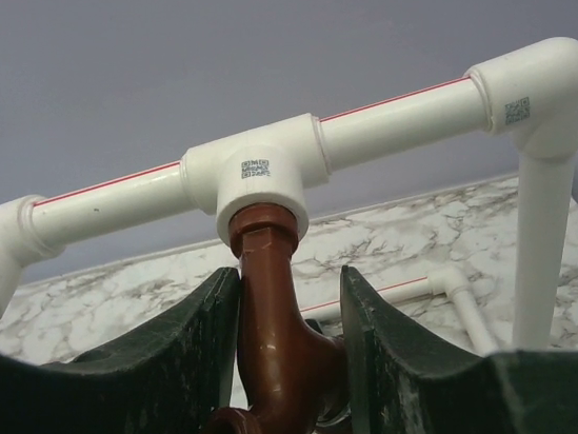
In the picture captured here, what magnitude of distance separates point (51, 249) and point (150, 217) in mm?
52

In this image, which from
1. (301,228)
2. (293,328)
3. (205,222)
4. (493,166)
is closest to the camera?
(293,328)

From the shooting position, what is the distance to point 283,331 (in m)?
0.121

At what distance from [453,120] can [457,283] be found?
1.328 feet

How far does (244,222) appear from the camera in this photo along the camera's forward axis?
5.89 inches

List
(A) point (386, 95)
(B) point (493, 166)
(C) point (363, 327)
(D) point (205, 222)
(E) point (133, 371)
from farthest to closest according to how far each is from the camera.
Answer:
(D) point (205, 222)
(B) point (493, 166)
(A) point (386, 95)
(C) point (363, 327)
(E) point (133, 371)

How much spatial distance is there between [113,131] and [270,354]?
2.056 ft

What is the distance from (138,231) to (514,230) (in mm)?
648

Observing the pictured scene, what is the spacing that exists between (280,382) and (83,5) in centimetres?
58.3

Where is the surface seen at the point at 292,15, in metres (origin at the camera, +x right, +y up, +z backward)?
(0.004, 0.263, -0.541)

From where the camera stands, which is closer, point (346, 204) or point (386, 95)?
point (386, 95)

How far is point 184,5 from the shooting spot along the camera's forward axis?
53.2cm

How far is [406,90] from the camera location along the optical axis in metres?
0.605

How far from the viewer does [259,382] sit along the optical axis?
4.39 inches

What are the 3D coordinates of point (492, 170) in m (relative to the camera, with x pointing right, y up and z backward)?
(0.346, 0.080, -0.689)

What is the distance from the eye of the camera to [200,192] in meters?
0.182

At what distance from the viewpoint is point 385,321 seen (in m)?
0.092

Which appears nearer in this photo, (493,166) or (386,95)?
(386,95)

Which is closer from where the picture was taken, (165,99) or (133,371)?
(133,371)

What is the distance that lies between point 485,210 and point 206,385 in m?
0.642

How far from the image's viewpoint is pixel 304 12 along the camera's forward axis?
538 millimetres

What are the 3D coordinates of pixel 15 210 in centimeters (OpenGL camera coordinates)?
(-12.8, 0.3, -19.6)

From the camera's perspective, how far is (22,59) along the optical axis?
1.904 ft
